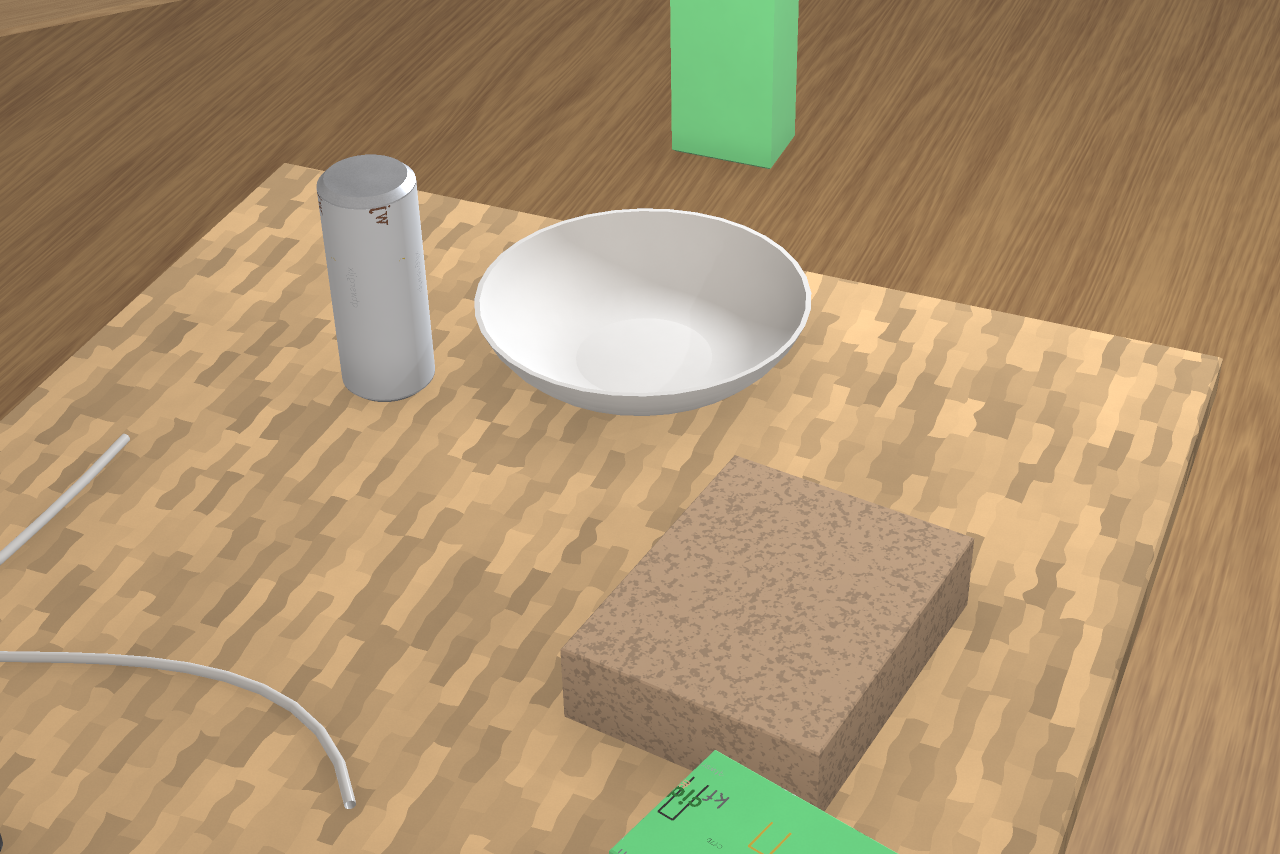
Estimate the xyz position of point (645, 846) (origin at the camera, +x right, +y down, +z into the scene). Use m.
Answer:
(0.002, 0.163, 0.788)

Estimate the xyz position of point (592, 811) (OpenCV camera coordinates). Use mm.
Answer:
(-21, 171, 897)

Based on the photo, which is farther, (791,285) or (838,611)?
(791,285)

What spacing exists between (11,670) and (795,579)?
0.380 metres

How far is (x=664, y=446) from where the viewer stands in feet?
3.627

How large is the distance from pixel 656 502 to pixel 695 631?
0.507 feet

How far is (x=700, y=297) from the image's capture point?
120.3 cm

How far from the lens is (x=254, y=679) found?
0.968 meters

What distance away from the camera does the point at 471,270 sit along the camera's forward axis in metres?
1.250

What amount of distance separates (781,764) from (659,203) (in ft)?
5.570

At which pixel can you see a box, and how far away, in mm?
[769,630], 923 mm

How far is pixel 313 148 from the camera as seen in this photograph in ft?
8.693

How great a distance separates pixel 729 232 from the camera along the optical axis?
3.942 ft

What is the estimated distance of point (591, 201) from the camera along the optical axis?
2.529m

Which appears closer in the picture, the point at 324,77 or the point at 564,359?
the point at 564,359

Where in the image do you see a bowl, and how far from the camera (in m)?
(643, 309), 1.204 m

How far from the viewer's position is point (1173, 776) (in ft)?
5.731

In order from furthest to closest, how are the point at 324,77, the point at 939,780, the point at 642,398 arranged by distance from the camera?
the point at 324,77
the point at 642,398
the point at 939,780

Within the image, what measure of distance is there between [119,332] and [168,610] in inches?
10.10
